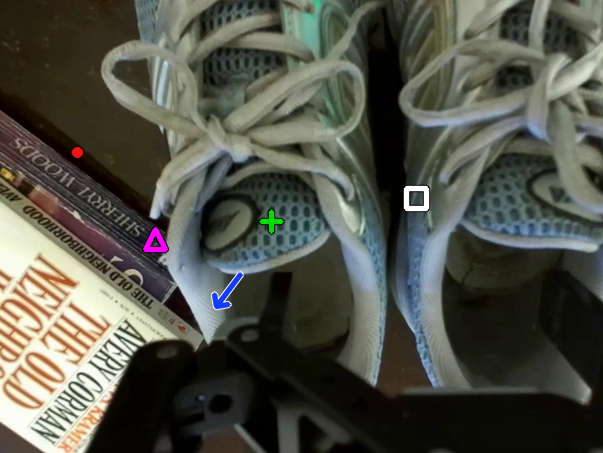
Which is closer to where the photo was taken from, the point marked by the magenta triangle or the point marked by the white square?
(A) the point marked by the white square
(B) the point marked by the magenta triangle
(A)
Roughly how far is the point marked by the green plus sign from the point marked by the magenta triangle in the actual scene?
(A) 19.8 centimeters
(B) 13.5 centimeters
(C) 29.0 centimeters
(B)
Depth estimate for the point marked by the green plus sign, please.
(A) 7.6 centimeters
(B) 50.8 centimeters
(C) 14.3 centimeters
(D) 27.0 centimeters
(C)
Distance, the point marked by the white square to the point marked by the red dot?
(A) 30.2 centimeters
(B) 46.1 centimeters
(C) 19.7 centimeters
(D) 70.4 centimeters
(C)
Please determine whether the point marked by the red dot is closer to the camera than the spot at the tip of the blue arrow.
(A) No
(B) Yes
(A)
